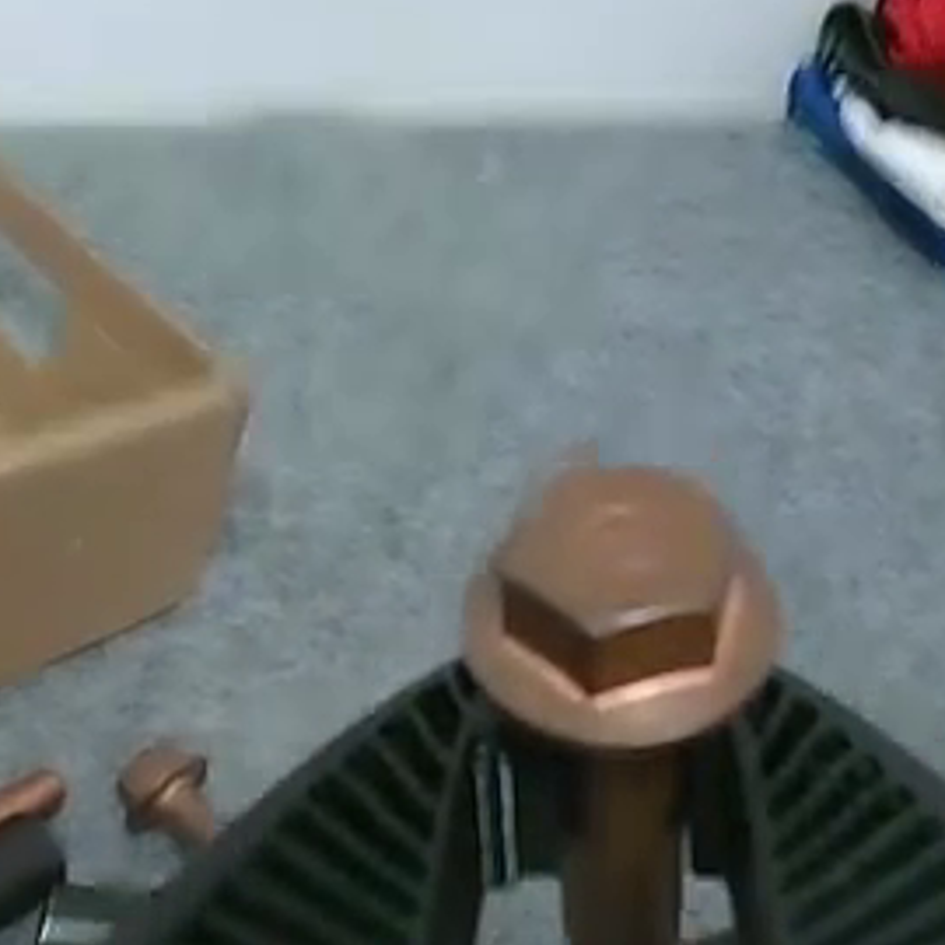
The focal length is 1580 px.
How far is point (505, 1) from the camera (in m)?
0.630
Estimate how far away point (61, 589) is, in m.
0.341
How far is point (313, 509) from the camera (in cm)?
43.3
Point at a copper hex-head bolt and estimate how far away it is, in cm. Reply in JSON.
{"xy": [162, 782], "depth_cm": 32.7}
